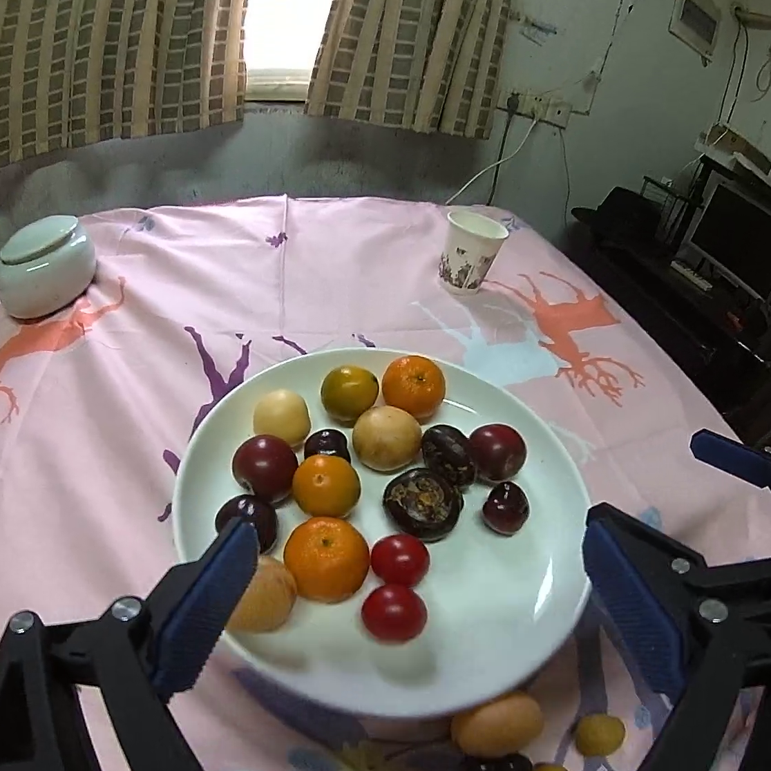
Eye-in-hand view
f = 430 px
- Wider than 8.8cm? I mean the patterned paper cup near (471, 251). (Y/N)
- N.
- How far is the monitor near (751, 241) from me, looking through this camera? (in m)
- 1.022m.
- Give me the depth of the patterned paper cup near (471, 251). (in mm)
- 444mm.
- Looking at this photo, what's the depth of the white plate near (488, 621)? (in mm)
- 219mm.
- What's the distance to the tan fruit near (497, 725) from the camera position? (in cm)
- 15.3cm.
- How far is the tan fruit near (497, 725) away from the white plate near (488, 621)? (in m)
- 0.071m.
